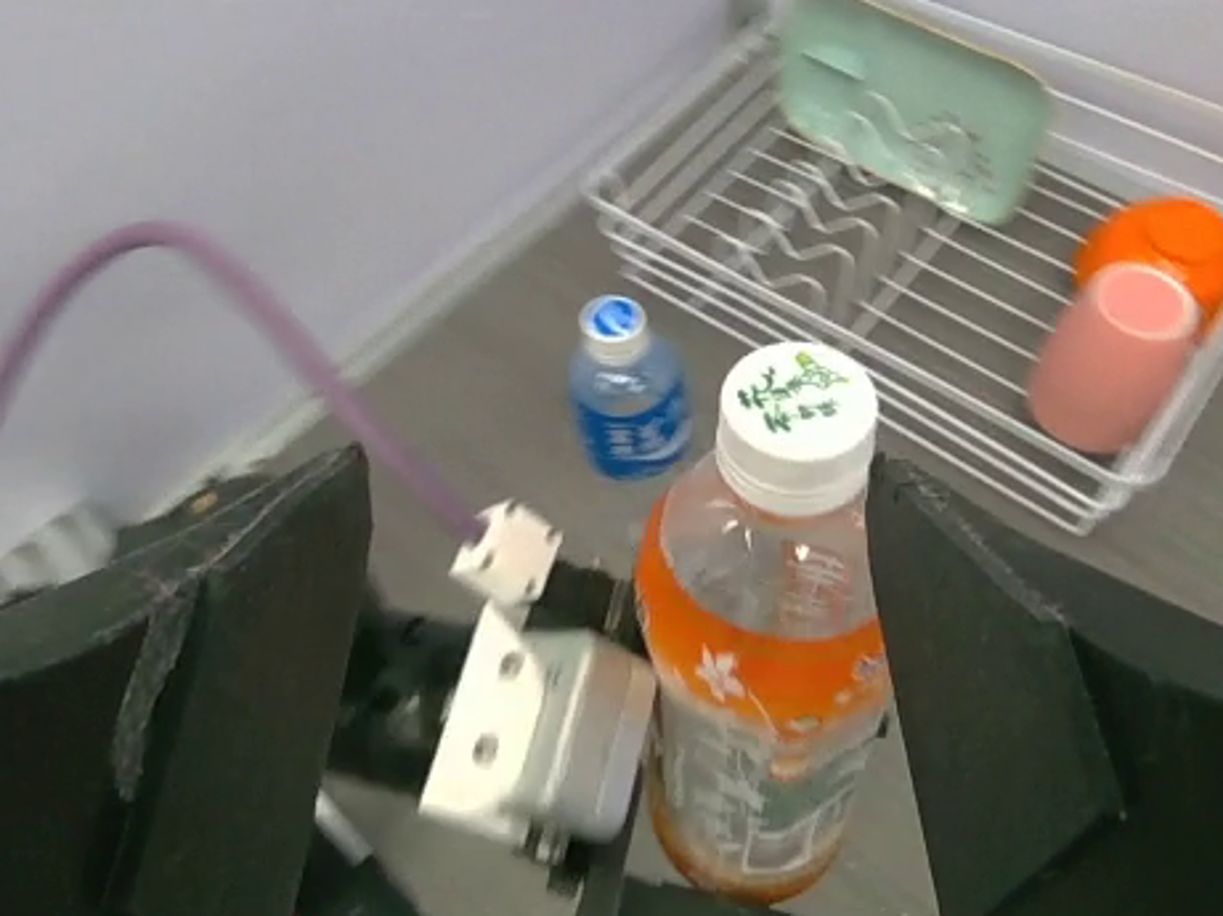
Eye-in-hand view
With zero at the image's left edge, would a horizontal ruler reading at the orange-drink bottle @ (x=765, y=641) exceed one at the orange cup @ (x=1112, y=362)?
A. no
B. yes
A
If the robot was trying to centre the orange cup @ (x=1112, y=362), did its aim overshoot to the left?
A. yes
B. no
A
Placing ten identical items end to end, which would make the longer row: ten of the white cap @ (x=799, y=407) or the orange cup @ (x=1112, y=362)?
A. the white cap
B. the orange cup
B
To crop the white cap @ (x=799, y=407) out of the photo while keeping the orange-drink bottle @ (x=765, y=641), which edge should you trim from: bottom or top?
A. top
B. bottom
A
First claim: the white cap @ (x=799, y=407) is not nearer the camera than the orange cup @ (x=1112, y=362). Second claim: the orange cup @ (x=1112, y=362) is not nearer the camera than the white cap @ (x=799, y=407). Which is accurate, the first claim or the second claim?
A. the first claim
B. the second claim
B
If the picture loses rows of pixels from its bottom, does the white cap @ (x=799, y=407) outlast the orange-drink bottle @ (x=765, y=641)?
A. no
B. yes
B
